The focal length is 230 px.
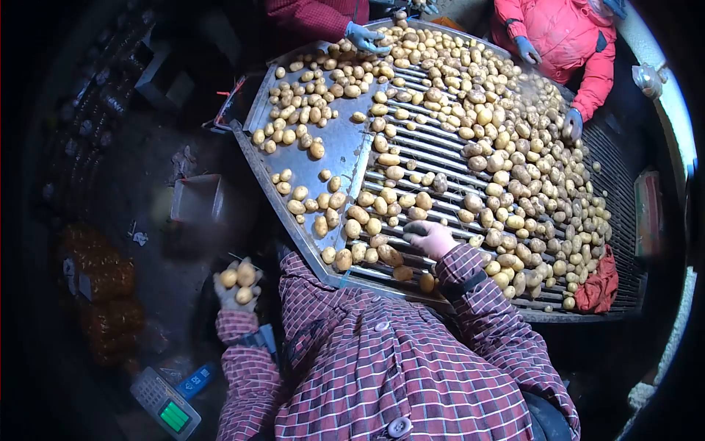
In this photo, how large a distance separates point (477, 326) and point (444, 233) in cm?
19.4

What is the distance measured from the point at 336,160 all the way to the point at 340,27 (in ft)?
1.32

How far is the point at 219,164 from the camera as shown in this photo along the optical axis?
1.33 meters

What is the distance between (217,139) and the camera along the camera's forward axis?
4.450ft

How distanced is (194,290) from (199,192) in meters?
0.95

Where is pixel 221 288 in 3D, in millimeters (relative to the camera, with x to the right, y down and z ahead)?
(-306, 160, 412)

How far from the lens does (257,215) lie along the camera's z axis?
118.5 centimetres

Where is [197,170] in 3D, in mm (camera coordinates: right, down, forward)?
(-1180, -335, 1309)

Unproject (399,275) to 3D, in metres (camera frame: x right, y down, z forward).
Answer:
(0.095, 0.143, 0.529)

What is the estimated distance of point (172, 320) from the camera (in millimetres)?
1177

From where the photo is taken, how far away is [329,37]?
0.51 metres

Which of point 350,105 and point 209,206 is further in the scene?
point 209,206

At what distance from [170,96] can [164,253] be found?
1.30 m

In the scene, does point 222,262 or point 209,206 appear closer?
point 222,262

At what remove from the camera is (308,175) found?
602 mm

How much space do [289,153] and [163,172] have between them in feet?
4.90

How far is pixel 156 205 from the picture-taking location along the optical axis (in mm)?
1202

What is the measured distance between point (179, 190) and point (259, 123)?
528 millimetres

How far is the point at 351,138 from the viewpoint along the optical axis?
614 mm

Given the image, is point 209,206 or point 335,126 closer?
point 335,126

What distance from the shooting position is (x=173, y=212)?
0.72m
